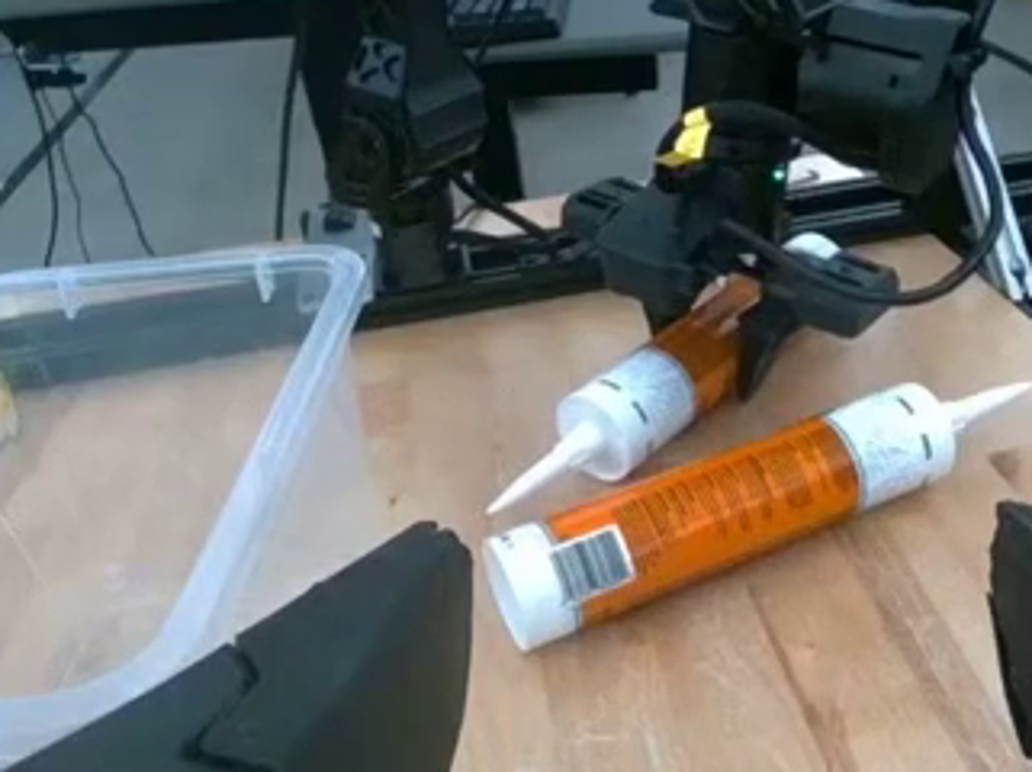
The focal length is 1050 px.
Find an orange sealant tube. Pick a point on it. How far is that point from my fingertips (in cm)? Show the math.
Where the fingertips would meet: at (722, 537), depth ≈ 11.0 cm
Orange sealant tube: at (586, 564), depth ≈ 41.8 cm
Ahead = object depth − fingertip depth = 41.8 − 11.0 = 30.8 cm
Right of the fingertips ≈ -2.6 cm
Down from the fingertips ≈ 6.5 cm
Straight-line distance = √(ahead² + right² + down²) = √(30.8² + (-2.6)² + 6.5²) = 31.6 cm
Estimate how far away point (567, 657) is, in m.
0.428
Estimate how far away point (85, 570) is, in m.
0.493
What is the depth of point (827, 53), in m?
0.465
